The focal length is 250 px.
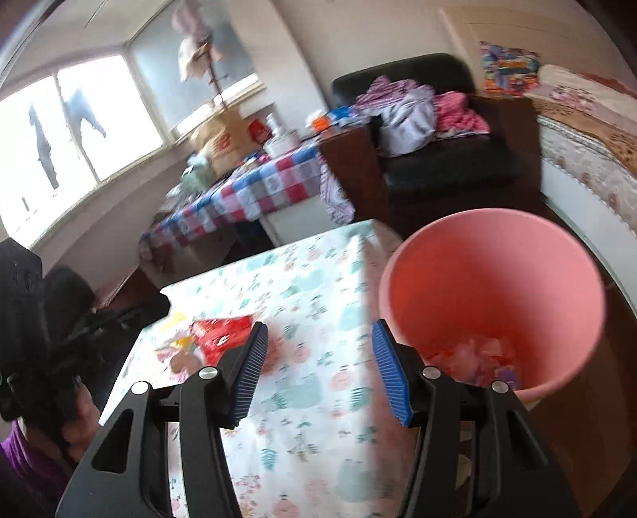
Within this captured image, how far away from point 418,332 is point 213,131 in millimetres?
1450

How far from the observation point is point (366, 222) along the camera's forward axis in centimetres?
37.2

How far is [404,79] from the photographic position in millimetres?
984

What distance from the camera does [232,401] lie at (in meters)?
0.07

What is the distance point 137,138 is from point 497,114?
231.9 cm

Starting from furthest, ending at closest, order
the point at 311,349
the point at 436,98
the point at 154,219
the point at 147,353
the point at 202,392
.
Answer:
the point at 154,219 → the point at 436,98 → the point at 147,353 → the point at 311,349 → the point at 202,392

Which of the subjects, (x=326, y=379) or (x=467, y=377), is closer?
(x=326, y=379)

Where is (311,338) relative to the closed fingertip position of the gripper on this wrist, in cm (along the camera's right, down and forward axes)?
(-1.0, 4.8, 13.7)

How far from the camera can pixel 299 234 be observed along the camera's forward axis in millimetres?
1184

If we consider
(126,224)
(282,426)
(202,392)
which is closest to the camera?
(202,392)

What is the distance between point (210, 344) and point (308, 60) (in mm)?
1604

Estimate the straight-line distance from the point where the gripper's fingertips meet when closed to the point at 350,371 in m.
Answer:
0.10

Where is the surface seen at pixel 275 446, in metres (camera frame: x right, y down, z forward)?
(-0.040, 0.168, 0.176)

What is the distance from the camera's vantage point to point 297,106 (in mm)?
1269

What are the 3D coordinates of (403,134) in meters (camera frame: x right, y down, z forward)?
(0.331, -0.509, 0.836)

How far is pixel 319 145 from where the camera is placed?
840 millimetres

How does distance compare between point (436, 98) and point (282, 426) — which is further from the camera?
point (436, 98)

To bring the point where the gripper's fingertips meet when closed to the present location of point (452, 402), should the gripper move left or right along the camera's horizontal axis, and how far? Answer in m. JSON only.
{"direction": "right", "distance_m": 0.040}

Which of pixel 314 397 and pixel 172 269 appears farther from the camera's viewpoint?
pixel 172 269

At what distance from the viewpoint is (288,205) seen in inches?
41.56

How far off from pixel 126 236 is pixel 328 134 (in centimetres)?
138.1

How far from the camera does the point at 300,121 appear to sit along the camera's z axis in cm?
132.4

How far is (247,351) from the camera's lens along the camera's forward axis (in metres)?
0.09

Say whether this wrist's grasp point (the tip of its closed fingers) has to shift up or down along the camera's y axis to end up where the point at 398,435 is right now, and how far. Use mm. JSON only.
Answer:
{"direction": "down", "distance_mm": 106}

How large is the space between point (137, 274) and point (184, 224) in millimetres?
608

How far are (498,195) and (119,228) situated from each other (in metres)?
2.07

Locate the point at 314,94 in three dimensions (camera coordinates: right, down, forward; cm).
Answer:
(-3.2, -100.0, 121.4)
